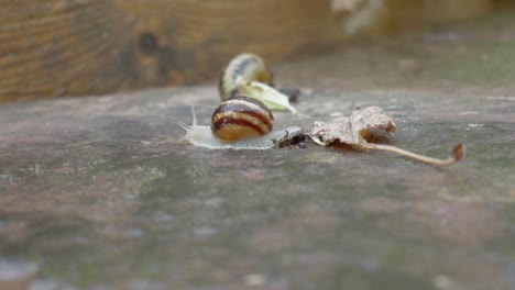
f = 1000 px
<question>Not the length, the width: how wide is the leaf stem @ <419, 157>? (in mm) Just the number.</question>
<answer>2</answer>
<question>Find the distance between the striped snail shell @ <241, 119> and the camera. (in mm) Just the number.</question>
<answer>328</answer>
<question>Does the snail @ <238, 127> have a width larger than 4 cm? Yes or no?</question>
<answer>no</answer>
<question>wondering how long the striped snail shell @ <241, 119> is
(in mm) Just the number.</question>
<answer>20</answer>
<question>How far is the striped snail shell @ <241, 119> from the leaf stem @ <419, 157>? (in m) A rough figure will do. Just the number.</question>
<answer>0.07</answer>
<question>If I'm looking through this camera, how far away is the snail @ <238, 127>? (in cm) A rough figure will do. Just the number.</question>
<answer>32</answer>
